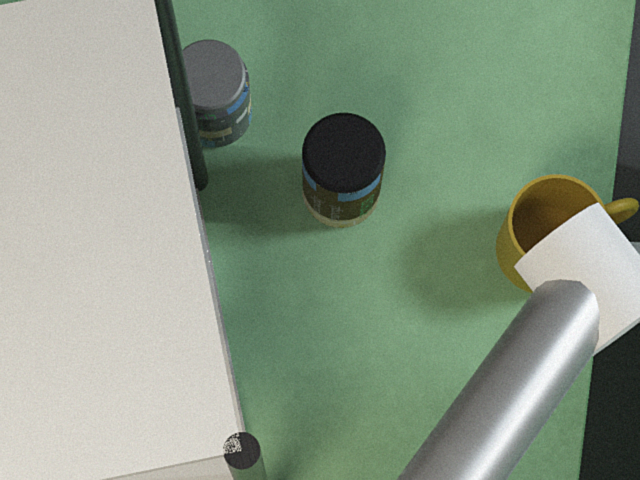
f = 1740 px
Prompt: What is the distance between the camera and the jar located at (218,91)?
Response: 1.39 m

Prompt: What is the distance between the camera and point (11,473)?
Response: 0.97 m

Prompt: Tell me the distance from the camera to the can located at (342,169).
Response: 1.35 m

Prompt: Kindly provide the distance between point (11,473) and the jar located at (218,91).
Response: 0.50 m

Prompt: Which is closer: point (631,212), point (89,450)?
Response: point (89,450)

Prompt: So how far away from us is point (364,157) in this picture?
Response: 1.36 m

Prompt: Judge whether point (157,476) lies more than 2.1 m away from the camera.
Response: nope

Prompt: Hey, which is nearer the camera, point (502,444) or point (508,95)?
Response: point (502,444)

